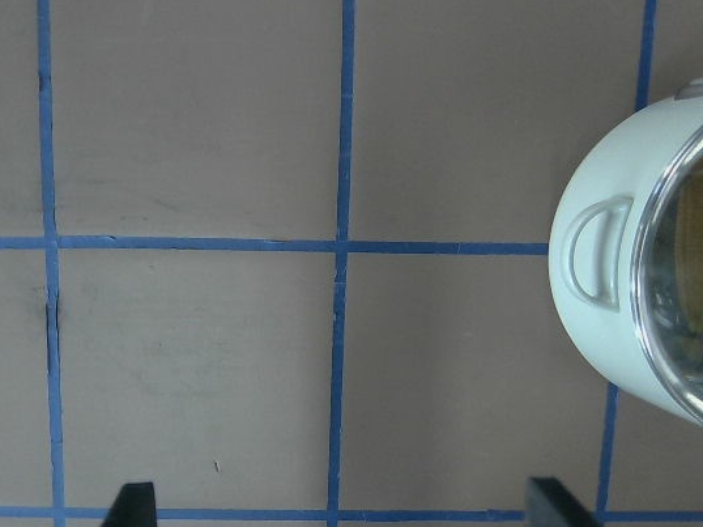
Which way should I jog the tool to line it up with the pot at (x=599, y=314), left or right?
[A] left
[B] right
[B] right
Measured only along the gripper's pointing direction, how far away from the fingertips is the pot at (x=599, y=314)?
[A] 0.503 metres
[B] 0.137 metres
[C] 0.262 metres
[C] 0.262 metres
